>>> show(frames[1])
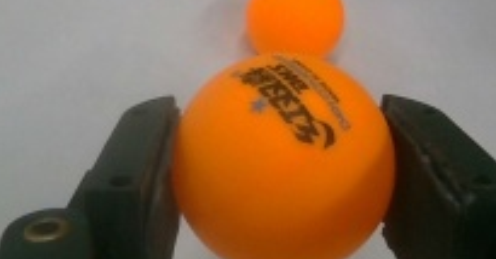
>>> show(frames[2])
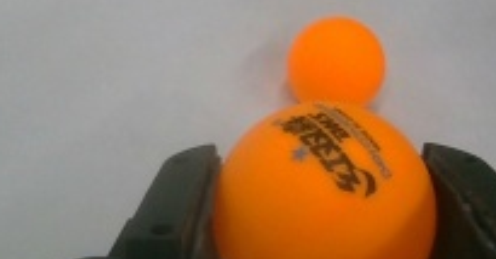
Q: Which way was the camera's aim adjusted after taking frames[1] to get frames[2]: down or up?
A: up
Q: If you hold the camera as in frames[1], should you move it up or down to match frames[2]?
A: up
